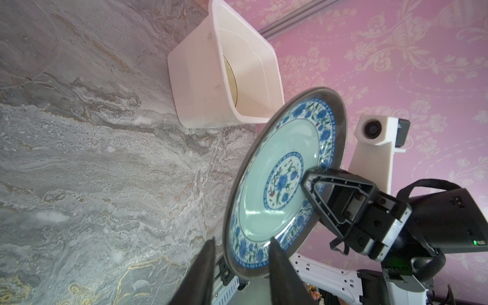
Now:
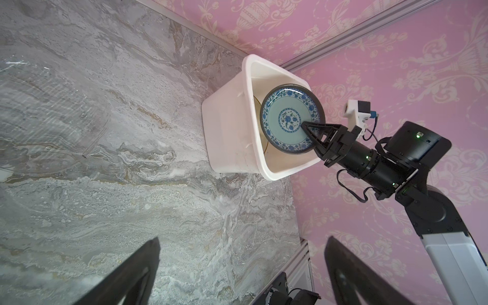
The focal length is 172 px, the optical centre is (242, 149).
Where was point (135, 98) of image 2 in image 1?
[89, 32]
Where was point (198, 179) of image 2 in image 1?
[166, 130]
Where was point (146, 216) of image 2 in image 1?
[110, 158]
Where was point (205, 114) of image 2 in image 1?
[171, 65]
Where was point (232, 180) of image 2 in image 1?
[202, 138]
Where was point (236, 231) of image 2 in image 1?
[207, 187]
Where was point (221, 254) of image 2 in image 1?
[192, 206]
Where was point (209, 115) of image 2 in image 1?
[176, 66]
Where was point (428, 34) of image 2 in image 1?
[372, 10]
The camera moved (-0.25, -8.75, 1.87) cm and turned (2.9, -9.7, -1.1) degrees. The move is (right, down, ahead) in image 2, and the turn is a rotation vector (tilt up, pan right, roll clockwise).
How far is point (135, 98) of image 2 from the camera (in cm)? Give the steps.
Same point in image 1: (89, 32)
Lens distortion: small, but non-square pixels can throw off triangulation
Depth by eye: about 33.0 cm
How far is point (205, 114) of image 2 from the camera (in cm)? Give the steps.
Same point in image 1: (171, 65)
Lens distortion: small, but non-square pixels can throw off triangulation
Depth by eye: about 42.6 cm
